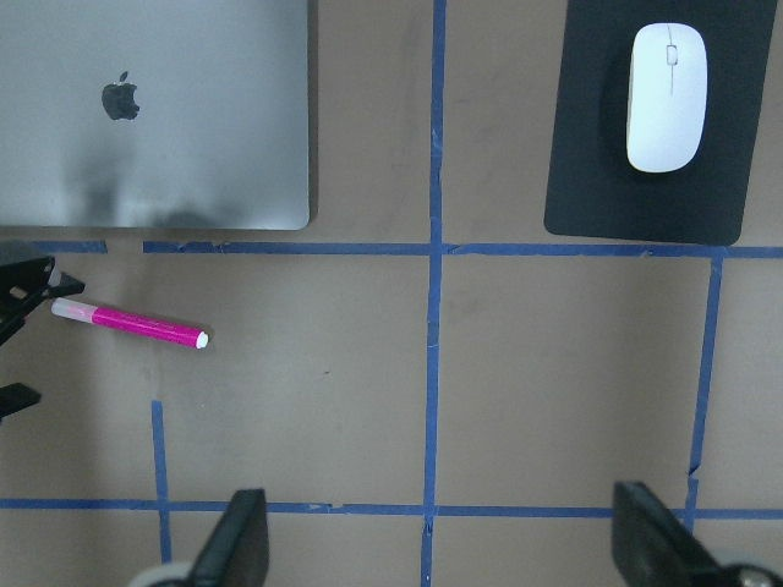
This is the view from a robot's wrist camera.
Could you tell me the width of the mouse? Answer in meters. Approximately 0.059 m.
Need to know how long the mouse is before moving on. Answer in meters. Approximately 0.113 m.
